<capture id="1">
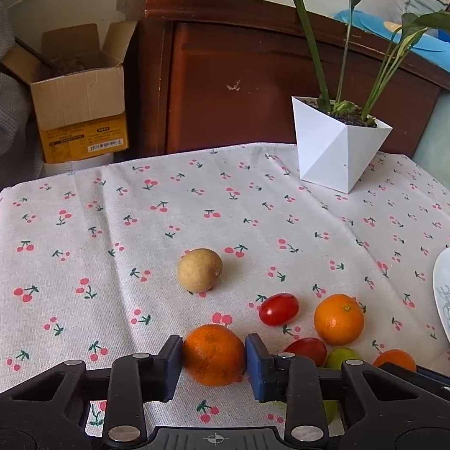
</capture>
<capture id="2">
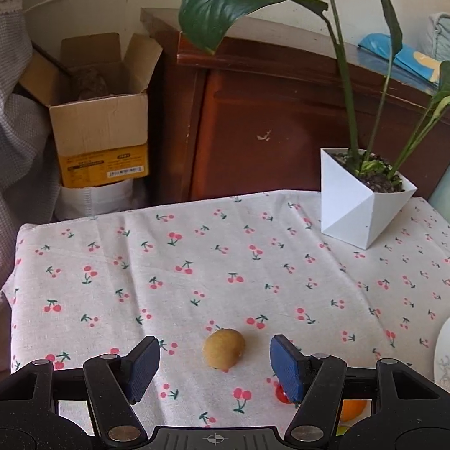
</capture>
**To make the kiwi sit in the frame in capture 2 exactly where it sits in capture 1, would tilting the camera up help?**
no

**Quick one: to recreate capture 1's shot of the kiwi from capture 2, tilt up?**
no

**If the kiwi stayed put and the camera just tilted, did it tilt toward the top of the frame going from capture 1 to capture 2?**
yes

